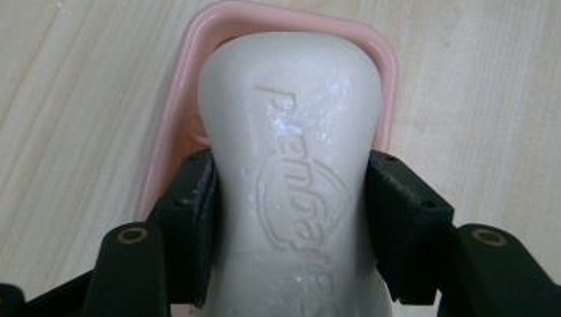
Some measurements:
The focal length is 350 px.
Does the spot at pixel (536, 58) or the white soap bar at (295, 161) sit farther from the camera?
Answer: the spot at pixel (536, 58)
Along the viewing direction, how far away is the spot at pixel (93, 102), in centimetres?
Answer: 15.7cm
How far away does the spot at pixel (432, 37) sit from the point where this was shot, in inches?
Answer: 6.7in
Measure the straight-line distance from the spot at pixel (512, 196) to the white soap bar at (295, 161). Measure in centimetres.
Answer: 13.6cm
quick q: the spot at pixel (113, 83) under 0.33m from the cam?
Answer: yes
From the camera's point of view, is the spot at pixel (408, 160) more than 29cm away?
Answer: no
